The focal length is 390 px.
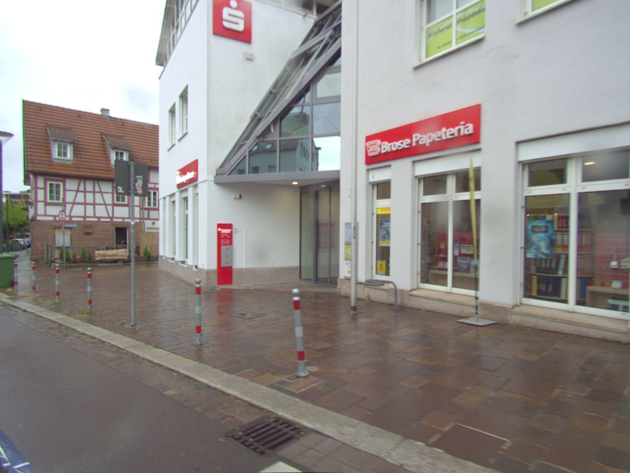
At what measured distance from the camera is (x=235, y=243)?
1185 cm

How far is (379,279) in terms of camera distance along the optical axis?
9328mm

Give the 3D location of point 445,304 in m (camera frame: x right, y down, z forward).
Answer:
(2.46, 1.24, 7.56)

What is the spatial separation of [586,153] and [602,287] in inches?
76.7

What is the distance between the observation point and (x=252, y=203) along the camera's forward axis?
12.1 m

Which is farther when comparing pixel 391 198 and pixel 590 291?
pixel 391 198

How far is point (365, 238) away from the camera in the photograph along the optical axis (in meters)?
9.40

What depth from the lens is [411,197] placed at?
826 cm

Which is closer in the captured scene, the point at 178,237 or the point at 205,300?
the point at 205,300

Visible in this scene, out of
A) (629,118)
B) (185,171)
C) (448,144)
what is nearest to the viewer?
(629,118)

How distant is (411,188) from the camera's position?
325 inches

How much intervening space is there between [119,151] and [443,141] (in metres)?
25.4

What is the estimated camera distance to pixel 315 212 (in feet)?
43.7

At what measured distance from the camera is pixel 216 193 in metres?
11.5

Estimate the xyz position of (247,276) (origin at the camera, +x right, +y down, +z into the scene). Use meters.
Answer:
(-2.07, 1.21, 12.04)

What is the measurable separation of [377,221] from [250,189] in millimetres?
4495

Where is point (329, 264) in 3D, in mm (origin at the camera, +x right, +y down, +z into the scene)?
(432, 797, 11706)

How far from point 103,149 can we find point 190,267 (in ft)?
62.6

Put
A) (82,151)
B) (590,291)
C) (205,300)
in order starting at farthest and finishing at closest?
(82,151)
(205,300)
(590,291)

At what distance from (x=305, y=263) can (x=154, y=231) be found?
20359 millimetres

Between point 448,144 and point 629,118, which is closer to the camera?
point 629,118

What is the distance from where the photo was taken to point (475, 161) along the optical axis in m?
7.16

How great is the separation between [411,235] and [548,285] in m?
2.60
